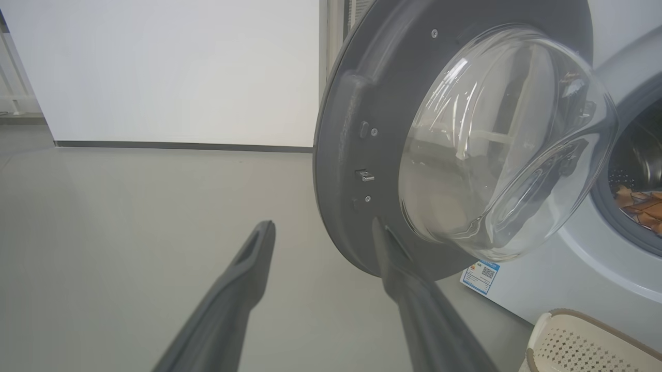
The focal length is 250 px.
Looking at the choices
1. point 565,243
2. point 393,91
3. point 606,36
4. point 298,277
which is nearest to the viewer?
point 393,91

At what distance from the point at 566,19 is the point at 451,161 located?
10.02 inches

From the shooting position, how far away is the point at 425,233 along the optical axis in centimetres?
33.0

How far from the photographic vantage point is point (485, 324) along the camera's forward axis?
0.61 m

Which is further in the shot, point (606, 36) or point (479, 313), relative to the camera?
point (479, 313)

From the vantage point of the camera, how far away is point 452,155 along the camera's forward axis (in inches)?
10.28

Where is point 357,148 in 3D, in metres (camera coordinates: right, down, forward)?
(0.026, -0.051, 0.253)

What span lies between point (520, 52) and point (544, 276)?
20.72 inches

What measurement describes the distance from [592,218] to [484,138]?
0.42 metres

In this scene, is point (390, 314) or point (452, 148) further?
point (390, 314)

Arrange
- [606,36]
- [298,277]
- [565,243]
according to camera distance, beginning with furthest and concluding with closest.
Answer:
[298,277], [565,243], [606,36]

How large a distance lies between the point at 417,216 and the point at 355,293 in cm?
44.7

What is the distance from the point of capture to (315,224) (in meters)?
0.95

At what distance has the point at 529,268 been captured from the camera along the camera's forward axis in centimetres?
57.0

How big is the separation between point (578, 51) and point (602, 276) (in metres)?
0.43

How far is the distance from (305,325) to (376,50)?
585 millimetres

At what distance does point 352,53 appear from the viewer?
0.23 meters

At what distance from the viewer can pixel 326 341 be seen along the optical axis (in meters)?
0.57

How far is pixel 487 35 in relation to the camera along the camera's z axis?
252 millimetres

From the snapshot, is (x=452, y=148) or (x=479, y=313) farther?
(x=479, y=313)

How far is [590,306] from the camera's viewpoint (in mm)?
497

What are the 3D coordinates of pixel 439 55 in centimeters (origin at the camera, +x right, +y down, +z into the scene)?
(10.6, -14.2, 24.5)

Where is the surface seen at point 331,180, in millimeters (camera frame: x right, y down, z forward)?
(0, -19, 266)
